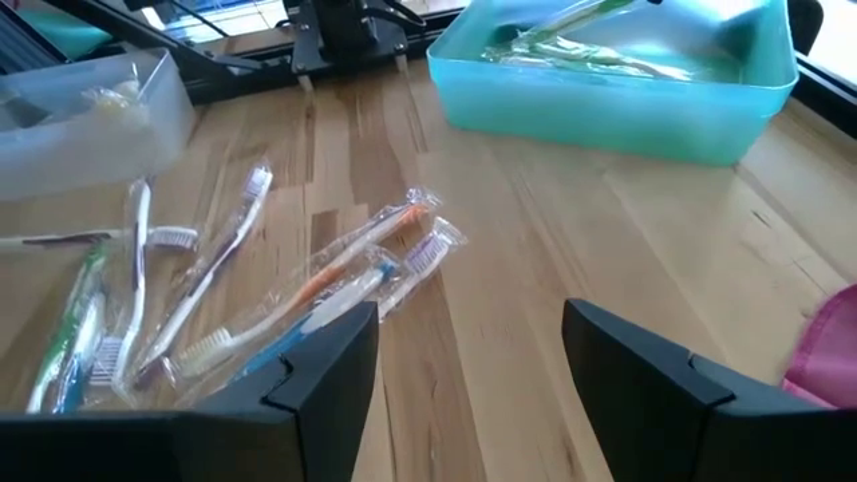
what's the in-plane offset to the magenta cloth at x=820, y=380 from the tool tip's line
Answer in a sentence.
Before approaching the magenta cloth, the arm must first move 6.9 inches to the right and 3.2 inches down.
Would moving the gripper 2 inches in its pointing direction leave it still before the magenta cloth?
yes
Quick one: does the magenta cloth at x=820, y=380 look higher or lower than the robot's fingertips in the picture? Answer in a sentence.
The magenta cloth at x=820, y=380 is lower in the picture.
